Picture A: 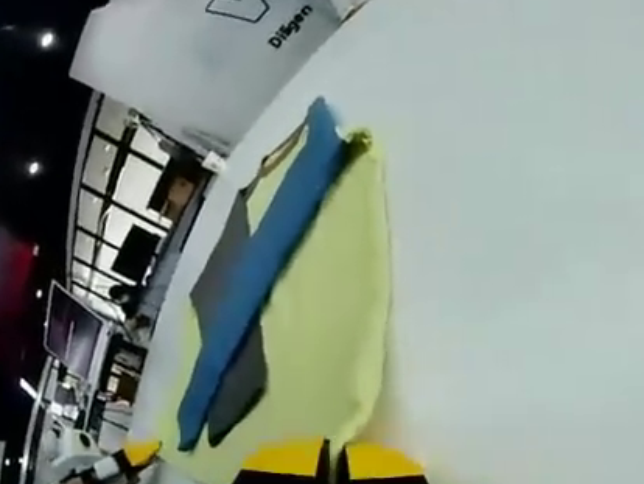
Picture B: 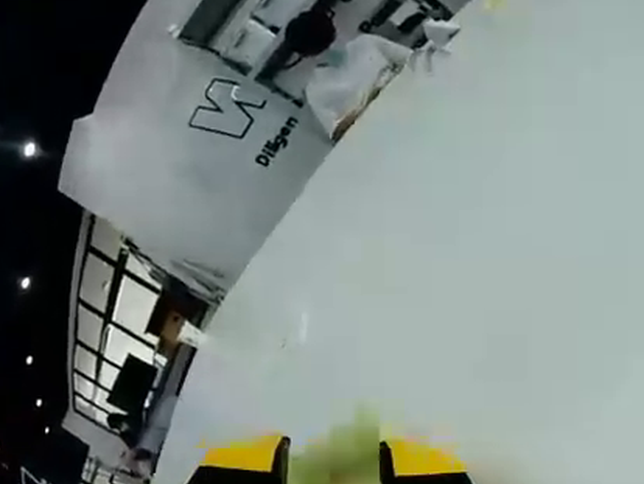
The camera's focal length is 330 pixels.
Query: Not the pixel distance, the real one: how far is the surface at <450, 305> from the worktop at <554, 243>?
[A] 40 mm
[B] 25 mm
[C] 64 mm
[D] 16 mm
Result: C
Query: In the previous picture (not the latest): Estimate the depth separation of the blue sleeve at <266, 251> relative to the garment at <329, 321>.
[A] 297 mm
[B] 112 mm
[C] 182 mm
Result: B
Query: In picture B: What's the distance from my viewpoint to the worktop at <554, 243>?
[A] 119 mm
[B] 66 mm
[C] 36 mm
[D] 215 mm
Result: A
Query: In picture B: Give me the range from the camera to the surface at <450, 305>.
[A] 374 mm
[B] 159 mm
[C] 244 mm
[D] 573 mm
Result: B
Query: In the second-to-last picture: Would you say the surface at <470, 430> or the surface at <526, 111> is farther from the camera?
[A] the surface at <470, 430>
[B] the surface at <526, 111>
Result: B
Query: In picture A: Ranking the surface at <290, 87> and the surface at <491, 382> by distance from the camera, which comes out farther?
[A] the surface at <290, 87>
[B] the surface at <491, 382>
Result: A
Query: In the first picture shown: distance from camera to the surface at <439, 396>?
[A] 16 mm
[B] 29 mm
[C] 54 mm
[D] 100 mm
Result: D
